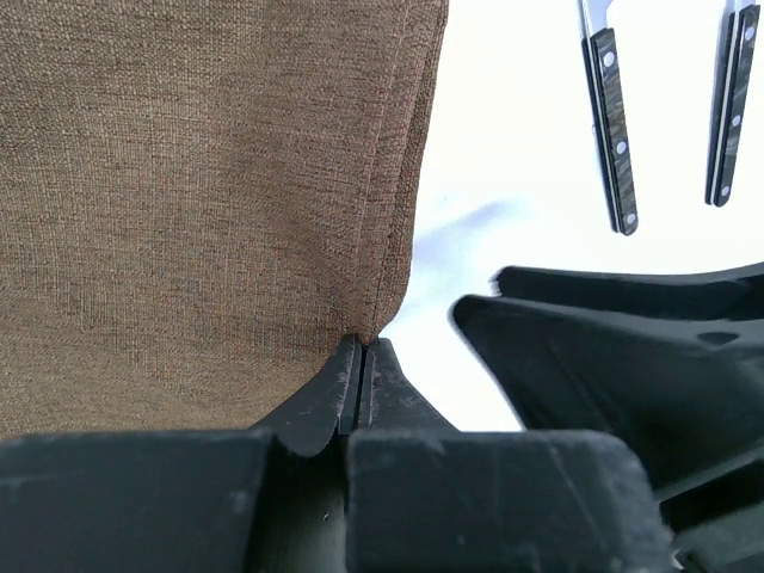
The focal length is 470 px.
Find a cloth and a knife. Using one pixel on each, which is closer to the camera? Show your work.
Cloth: pixel (210, 158), depth ≈ 14.8 cm
Knife: pixel (598, 38), depth ≈ 20.6 cm
Compare the depths: 14.8 < 20.6
Answer: cloth
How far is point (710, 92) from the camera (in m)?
0.258
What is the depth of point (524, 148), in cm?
22.2
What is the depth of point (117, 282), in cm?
15.9
